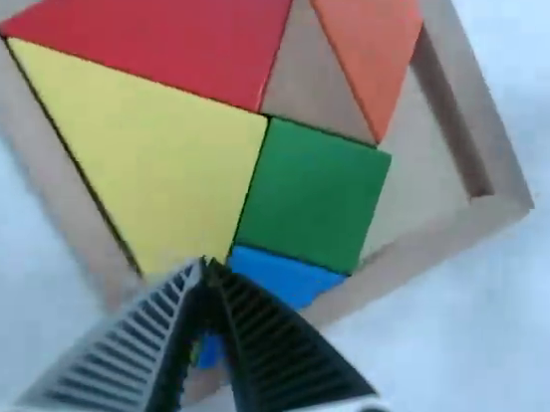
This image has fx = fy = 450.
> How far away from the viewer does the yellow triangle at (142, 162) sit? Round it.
11 centimetres
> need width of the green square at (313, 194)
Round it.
3 centimetres
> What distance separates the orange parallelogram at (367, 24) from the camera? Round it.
11 centimetres
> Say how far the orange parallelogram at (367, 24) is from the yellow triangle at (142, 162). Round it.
7 centimetres
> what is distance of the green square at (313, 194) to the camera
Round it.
12 centimetres
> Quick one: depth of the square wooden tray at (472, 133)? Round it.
12 centimetres
